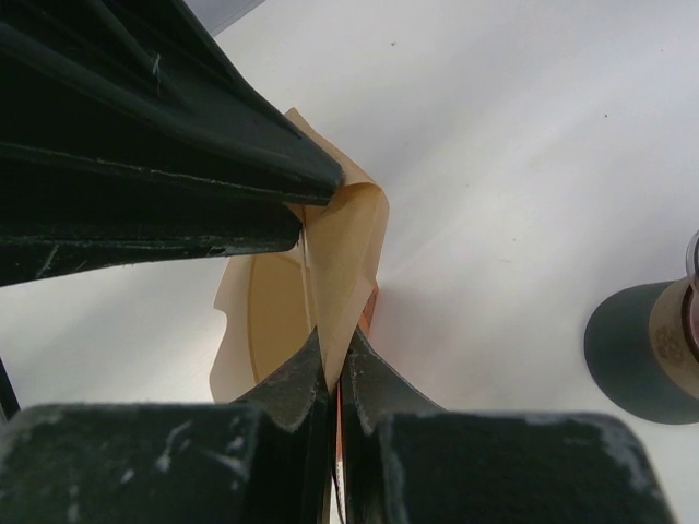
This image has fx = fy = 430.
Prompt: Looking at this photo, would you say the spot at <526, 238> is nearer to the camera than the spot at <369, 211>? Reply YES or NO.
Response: NO.

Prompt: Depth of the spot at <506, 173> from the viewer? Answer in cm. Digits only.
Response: 34.6

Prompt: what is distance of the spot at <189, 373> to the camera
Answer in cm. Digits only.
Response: 33.8

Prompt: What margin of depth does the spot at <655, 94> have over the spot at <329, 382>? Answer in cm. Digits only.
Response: 25.7

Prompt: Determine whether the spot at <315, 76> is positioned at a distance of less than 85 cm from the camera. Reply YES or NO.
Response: YES.

